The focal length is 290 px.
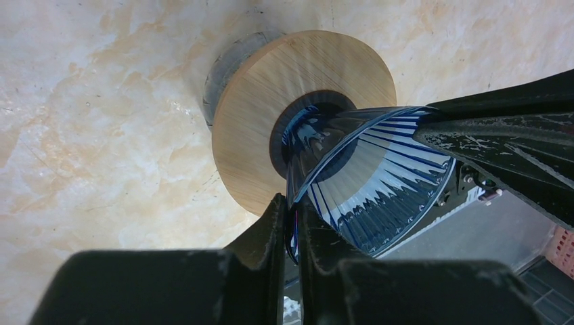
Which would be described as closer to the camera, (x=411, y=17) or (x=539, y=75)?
(x=411, y=17)

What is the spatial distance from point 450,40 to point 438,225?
317 millimetres

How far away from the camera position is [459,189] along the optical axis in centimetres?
46.8

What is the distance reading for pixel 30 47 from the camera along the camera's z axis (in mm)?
183

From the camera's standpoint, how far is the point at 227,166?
15.9 centimetres

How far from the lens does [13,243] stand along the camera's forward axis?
23.5 centimetres

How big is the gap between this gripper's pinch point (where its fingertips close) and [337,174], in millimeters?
49

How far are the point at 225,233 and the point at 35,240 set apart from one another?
0.536ft

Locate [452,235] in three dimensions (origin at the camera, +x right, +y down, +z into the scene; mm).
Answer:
(302, 137, 546)

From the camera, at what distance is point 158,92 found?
0.23 m

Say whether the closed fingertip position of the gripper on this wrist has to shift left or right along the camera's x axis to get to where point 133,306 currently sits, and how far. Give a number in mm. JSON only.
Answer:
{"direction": "left", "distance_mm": 16}

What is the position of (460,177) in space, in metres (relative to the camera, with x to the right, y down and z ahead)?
(0.262, 0.022, 0.450)

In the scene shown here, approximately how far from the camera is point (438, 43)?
318 mm

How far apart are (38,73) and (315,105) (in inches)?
7.27

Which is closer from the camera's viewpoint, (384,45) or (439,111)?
(439,111)

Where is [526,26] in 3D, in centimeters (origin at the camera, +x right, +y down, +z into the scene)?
(29.5, -17.1, 36.3)

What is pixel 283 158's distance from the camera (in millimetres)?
171

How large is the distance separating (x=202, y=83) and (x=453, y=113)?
0.19 meters

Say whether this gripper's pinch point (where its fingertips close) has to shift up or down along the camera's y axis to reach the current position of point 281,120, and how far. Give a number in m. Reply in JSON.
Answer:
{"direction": "up", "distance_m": 0.042}

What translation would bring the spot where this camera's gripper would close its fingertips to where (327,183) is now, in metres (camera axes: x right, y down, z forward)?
(0.023, -0.006, 0.037)

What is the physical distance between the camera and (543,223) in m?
0.73

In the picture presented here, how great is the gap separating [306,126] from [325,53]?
39mm

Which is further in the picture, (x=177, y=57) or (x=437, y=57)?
(x=437, y=57)

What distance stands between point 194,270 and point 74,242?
0.944ft

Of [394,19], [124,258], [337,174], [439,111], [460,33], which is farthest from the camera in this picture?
[460,33]

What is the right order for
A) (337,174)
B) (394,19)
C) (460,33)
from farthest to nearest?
(460,33) → (394,19) → (337,174)

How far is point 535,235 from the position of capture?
0.74 meters
